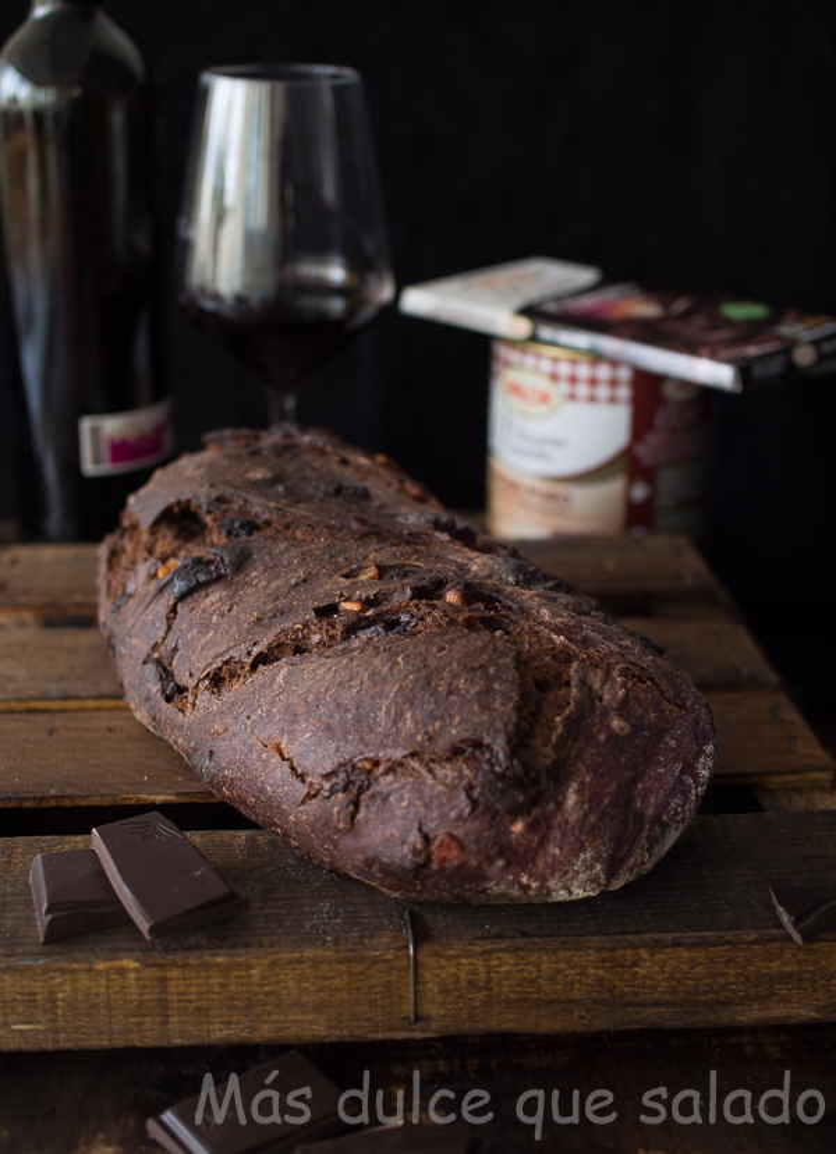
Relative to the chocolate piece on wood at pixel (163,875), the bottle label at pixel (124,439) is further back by 245 mm.
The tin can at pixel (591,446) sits 808 mm from the camera.
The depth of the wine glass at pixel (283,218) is 779 mm.
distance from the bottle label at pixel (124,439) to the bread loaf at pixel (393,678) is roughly 288 mm
